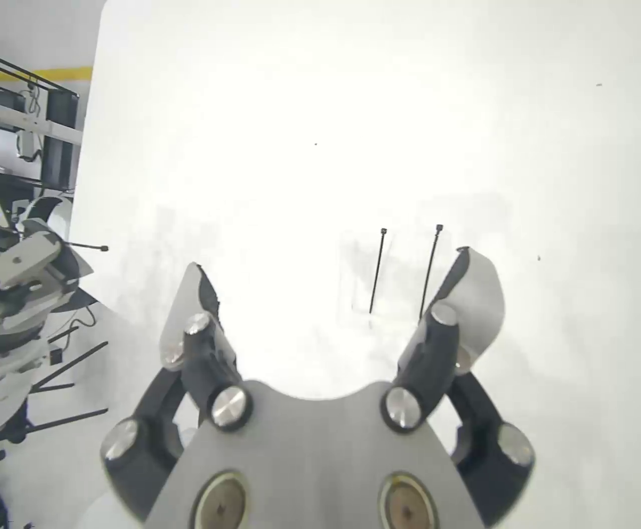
Estimate depth: the point at [547, 383]. Measure in cm. No need to be exact. -> 19
Estimate depth: the point at [167, 290]. Measure in cm. No need to be exact. -> 37
Estimate depth: the point at [317, 325]. Measure in cm. No need to be exact. -> 27
